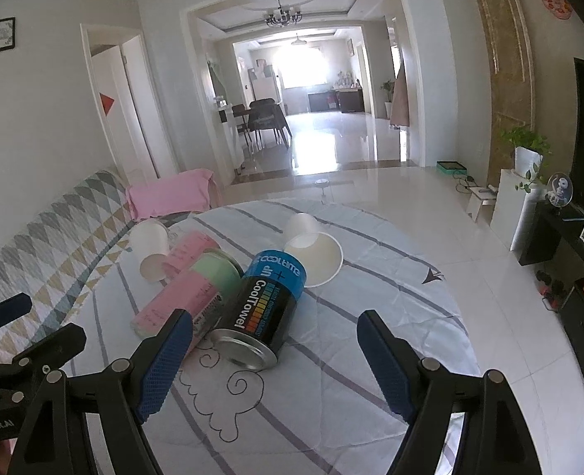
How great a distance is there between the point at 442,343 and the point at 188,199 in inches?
56.87

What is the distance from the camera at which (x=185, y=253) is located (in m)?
0.315

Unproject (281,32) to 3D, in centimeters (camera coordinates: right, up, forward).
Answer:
(-12.5, 396.8, 377.4)

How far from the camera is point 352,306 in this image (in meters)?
0.266

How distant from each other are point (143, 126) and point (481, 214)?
3.287 m

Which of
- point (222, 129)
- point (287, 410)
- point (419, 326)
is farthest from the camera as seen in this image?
point (222, 129)

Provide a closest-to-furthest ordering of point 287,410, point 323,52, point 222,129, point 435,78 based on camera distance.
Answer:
point 287,410 → point 435,78 → point 222,129 → point 323,52

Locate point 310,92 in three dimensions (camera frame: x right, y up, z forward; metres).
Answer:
(0.424, 3.063, 4.769)

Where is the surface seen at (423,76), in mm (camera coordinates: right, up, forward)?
(1349, 1612, 1939)

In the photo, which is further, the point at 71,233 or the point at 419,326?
the point at 71,233

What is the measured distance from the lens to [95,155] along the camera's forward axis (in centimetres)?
137.4

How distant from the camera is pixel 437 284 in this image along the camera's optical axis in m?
0.267

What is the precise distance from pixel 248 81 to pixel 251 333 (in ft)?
18.453

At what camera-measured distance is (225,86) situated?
4.317 metres

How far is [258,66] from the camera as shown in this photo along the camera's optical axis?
4489 millimetres

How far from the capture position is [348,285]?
0.294 meters

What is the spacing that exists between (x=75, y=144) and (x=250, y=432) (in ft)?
6.257

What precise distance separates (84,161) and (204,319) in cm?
180.0

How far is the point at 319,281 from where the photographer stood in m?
0.301

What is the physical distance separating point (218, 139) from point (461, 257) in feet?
8.251

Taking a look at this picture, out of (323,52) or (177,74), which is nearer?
(177,74)

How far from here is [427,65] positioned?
1.857m

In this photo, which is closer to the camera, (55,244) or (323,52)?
(55,244)
